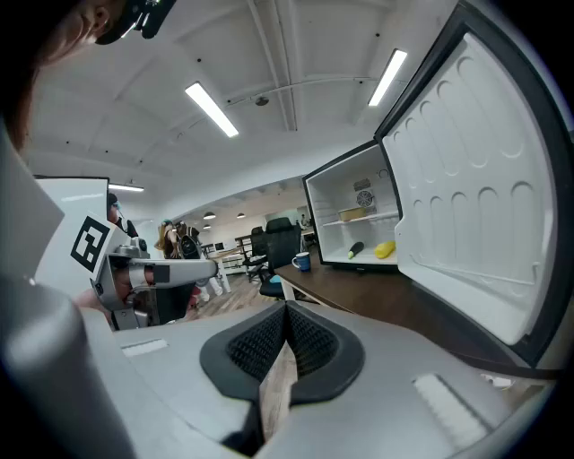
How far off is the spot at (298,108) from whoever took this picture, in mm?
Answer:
about 2420 mm
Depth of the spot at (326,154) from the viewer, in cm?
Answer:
about 326 cm
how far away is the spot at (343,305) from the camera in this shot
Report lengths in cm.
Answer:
about 36 cm
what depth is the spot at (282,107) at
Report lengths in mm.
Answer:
about 2222 mm
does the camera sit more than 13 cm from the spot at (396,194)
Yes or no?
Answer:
yes
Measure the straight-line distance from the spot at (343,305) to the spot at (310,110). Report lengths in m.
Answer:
about 3.71 m
